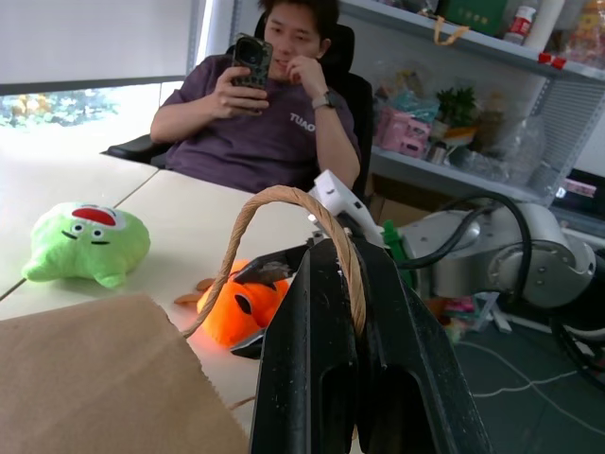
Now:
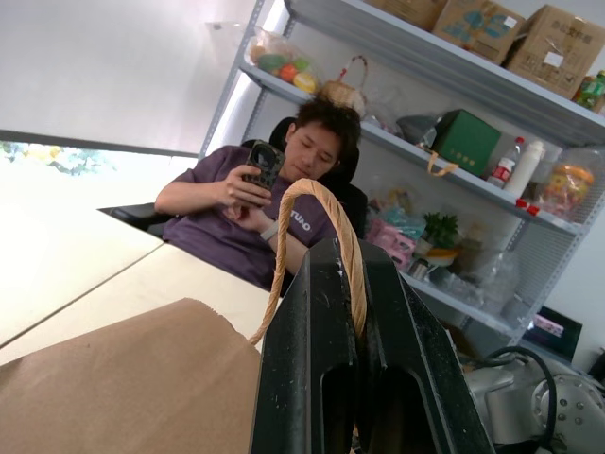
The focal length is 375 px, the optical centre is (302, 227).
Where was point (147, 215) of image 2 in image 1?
[145, 147]
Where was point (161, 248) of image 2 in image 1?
[156, 175]
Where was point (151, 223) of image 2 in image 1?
[152, 156]
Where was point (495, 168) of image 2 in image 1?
[513, 22]
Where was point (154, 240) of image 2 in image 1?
[149, 169]
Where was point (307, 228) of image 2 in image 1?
[312, 129]
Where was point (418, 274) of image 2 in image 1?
[437, 158]
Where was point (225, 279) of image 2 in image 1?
[229, 195]
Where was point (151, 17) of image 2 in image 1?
out of view
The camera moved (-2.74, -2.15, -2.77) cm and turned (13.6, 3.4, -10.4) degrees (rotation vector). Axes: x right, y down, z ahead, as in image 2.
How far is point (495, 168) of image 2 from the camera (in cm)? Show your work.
In image 1: (513, 22)
Lens distortion: small
Without the rotation = (513, 22) rotated by (-13.6, -3.4, 10.4) degrees = (491, 164)
Shift in x = 491 - 495 = -4 px, too small to triangulate
Depth: about 139.9 cm
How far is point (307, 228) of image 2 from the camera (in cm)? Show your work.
In image 1: (312, 129)
Lens distortion: small
Without the rotation = (312, 129) rotated by (-13.6, -3.4, 10.4) degrees = (299, 221)
Shift in x = 299 - 307 = -8 px, too small to triangulate
Depth: about 103.2 cm
